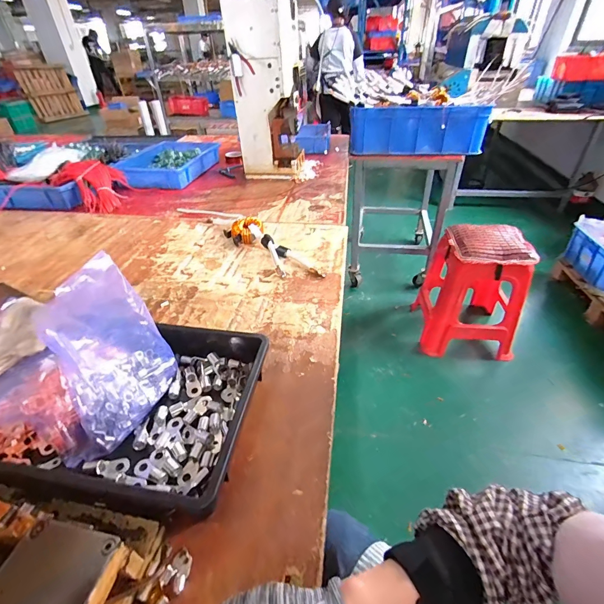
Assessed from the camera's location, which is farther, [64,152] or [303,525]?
[64,152]

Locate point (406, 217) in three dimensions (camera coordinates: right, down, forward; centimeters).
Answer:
(66.8, -54.3, 211.2)

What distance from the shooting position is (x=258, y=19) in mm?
991

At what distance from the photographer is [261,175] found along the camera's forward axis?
127.6 centimetres

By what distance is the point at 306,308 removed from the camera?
25.70 inches

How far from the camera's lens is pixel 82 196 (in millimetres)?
1045

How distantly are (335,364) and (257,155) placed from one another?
38.40 inches

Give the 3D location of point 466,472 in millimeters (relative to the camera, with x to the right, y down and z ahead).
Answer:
(571, 591, 1147)

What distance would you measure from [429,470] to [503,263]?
77.7cm

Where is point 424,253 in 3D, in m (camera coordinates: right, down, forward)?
(0.648, -0.257, 1.749)

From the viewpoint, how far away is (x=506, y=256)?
1199mm

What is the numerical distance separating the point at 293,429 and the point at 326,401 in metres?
0.066

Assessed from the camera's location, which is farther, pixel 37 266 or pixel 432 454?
pixel 432 454

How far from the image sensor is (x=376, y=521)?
1.006m

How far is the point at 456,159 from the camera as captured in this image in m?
1.413

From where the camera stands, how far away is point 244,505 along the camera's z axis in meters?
0.382

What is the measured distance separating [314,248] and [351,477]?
0.754 m

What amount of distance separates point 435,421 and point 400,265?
0.892 metres

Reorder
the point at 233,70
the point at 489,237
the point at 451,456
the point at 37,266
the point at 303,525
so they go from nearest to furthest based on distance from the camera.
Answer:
the point at 303,525 → the point at 37,266 → the point at 233,70 → the point at 451,456 → the point at 489,237

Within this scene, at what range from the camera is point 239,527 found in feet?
1.195

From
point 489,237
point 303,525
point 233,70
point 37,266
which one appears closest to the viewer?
point 303,525

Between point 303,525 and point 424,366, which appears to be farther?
point 424,366

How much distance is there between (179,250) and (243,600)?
72.6cm
